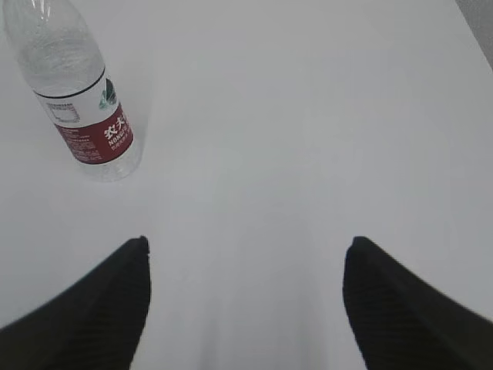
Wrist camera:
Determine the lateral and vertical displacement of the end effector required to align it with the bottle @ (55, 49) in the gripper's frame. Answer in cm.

The gripper should go 13.5cm to the left and 3.8cm up.

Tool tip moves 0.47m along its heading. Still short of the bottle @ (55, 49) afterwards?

No.

